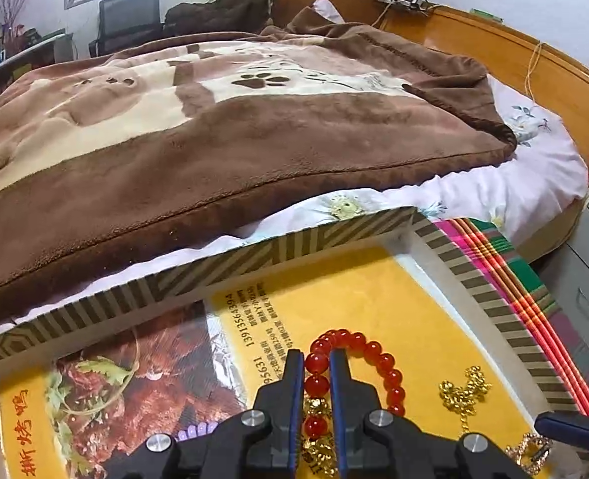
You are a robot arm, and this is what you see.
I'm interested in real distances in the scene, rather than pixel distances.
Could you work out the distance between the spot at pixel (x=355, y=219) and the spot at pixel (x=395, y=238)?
4.6 centimeters
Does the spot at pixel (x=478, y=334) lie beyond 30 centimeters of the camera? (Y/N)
N
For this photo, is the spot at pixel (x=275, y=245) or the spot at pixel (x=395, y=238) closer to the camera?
The spot at pixel (x=275, y=245)
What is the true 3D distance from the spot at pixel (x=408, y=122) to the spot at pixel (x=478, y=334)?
53.0 centimeters
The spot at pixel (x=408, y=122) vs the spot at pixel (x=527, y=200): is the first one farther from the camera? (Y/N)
Y
